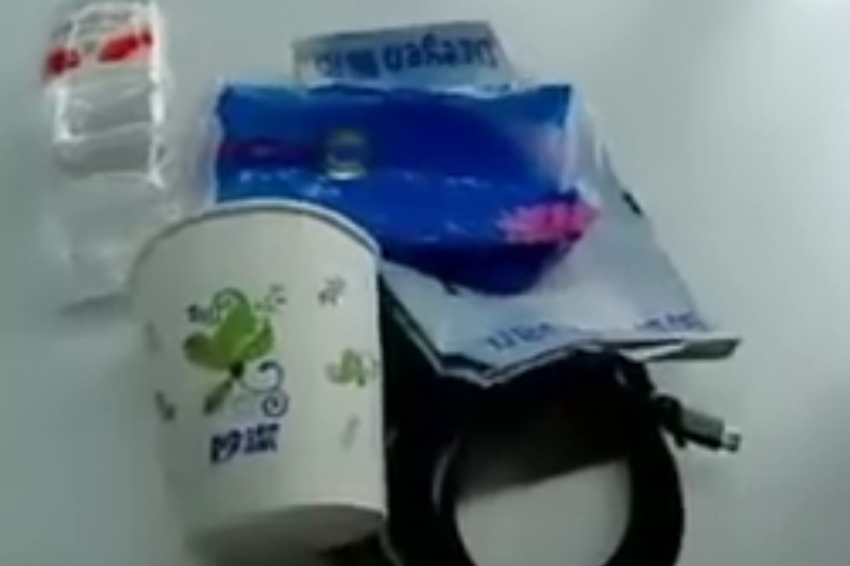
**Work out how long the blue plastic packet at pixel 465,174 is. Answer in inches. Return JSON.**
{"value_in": 5.1}

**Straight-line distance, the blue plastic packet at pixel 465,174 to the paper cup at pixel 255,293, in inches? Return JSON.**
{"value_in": 4.3}

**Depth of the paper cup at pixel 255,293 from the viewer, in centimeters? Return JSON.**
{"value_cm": 17.4}

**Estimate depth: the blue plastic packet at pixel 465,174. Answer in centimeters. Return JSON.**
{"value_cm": 25.1}

